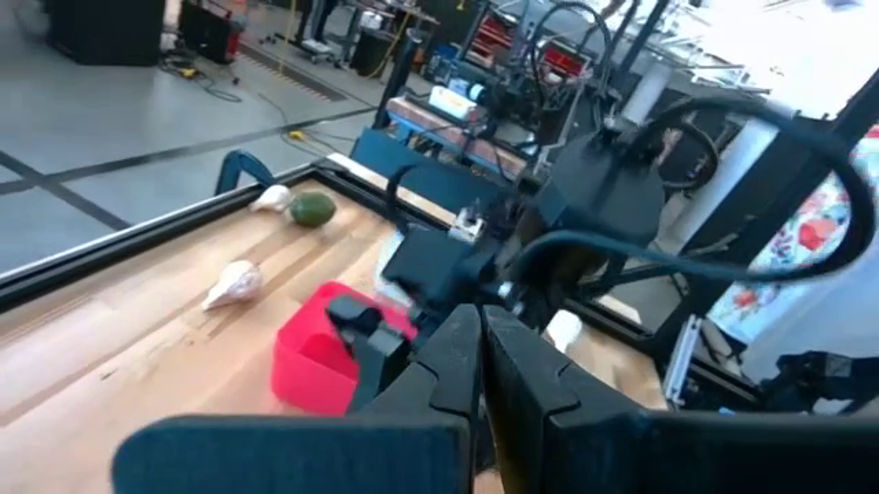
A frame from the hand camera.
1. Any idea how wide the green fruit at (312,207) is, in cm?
Roughly 7.0 cm
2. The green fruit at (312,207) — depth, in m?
Roughly 0.685 m
